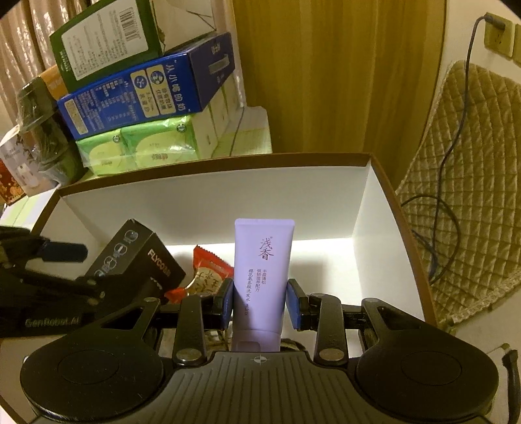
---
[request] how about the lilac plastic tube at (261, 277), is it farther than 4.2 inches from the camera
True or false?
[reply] True
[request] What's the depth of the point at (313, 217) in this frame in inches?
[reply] Close to 9.5 inches.
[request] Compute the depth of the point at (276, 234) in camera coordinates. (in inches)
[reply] 5.7 inches from the camera.
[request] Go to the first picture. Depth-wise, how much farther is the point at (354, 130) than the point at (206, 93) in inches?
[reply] Roughly 10.1 inches farther from the camera.
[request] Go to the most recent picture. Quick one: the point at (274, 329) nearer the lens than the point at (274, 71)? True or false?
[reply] True
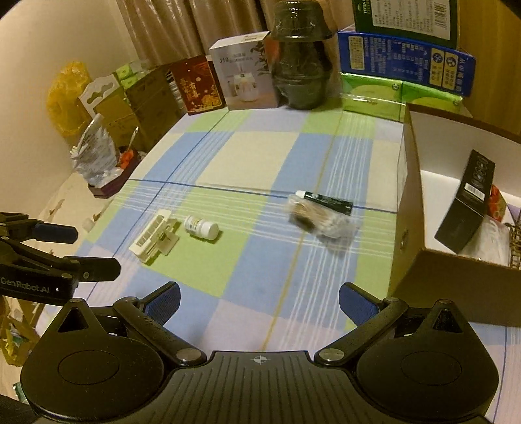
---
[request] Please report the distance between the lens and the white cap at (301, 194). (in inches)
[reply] Somewhere near 13.7 inches.
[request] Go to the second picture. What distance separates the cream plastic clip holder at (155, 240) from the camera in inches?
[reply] 13.2 inches, roughly.
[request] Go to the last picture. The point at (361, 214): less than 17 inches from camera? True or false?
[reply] True
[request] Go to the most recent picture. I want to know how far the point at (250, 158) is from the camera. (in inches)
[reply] About 17.4 inches from the camera.
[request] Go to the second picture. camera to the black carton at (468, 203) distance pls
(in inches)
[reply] The camera is 7.6 inches from the black carton at (468, 203).
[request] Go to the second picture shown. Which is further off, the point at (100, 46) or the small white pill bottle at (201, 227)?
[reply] That's the point at (100, 46).
